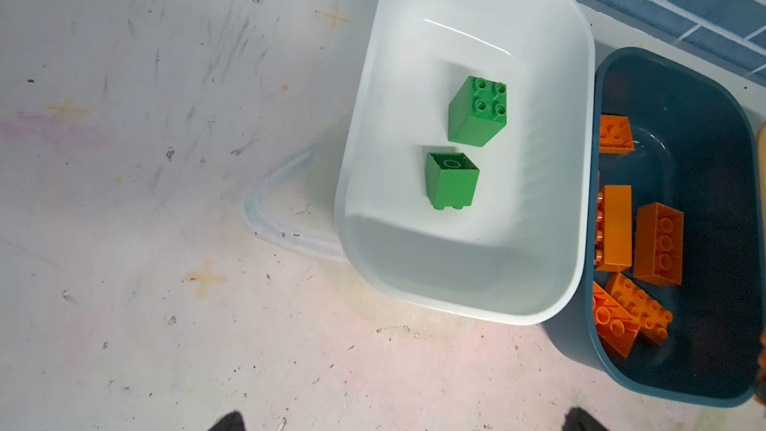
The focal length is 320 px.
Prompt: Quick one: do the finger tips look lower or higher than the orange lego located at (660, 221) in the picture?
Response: lower

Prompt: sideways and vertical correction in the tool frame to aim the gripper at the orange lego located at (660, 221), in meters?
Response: right: 0.24 meters, down: 0.03 meters

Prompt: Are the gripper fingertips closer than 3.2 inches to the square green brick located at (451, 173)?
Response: no

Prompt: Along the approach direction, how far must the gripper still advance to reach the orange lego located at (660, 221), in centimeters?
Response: approximately 20 centimeters

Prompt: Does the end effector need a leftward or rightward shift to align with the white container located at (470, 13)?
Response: right

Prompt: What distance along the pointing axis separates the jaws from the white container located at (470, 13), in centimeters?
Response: approximately 26 centimeters

